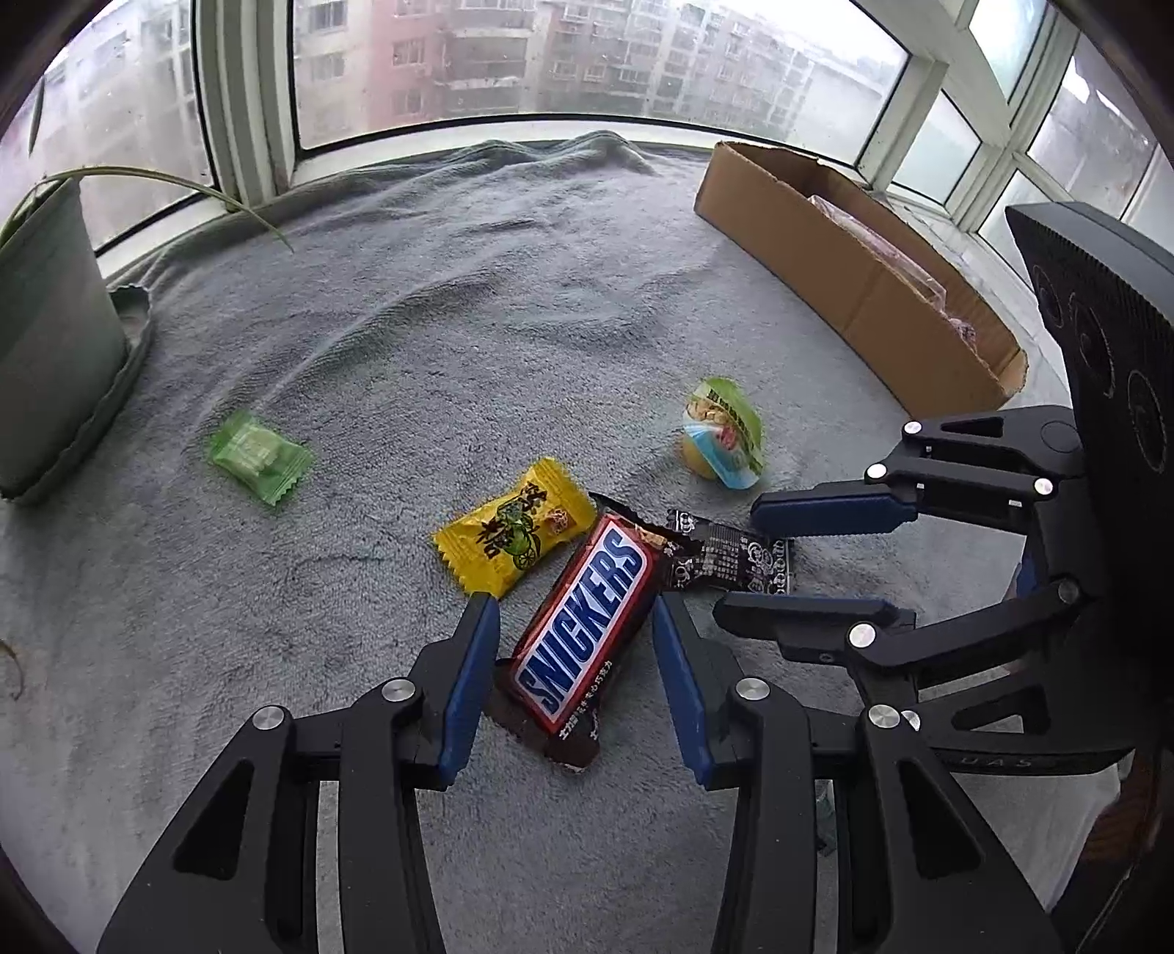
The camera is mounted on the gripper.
The yellow candy packet is approximately 2.2 centimetres in width.
Of the pair the yellow candy packet and the grey blanket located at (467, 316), the one farther out is the grey blanket.
Tip to tip, the yellow candy packet measures about 4.6 centimetres.
